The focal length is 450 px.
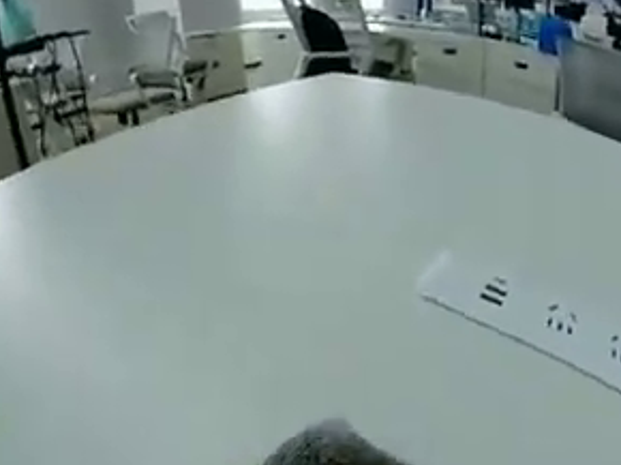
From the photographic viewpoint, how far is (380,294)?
23.9 cm

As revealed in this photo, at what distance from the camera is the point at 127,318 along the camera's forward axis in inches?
8.54

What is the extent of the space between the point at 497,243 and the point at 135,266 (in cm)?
23.8

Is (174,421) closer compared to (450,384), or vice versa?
(174,421)

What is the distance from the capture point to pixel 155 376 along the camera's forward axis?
0.182m

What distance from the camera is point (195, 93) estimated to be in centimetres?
359.3

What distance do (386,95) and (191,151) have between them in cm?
38.1

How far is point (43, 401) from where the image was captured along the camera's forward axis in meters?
0.163

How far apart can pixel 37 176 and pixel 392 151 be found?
37.5 cm

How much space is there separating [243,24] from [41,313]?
456.1 cm

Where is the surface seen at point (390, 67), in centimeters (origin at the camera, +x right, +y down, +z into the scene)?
(53.2, -103.7, 269.5)

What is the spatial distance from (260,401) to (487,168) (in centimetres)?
34.8

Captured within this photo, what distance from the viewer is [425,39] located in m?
2.427

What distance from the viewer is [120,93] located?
9.231ft

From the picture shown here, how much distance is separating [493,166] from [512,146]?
0.100 metres

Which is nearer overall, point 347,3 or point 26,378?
point 26,378

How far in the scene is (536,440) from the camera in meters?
0.156

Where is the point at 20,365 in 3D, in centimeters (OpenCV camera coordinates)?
(-14.1, 6.2, 18.2)

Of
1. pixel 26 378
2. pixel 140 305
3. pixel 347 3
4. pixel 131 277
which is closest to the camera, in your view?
pixel 26 378

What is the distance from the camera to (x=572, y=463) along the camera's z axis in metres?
0.144

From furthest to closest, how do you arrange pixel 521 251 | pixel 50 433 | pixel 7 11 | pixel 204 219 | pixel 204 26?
pixel 204 26 → pixel 7 11 → pixel 204 219 → pixel 521 251 → pixel 50 433

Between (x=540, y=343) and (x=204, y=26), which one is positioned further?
(x=204, y=26)

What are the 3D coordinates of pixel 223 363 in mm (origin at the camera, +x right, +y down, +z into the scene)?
(-38, 57, 191)
